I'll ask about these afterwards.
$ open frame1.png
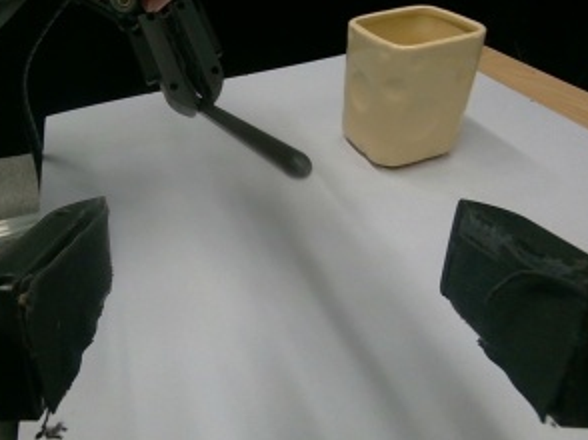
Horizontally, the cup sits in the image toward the right.
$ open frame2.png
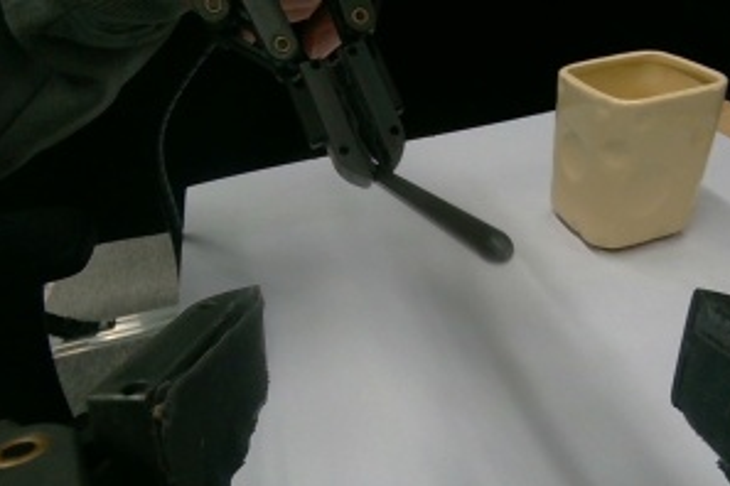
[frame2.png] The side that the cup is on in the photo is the right.
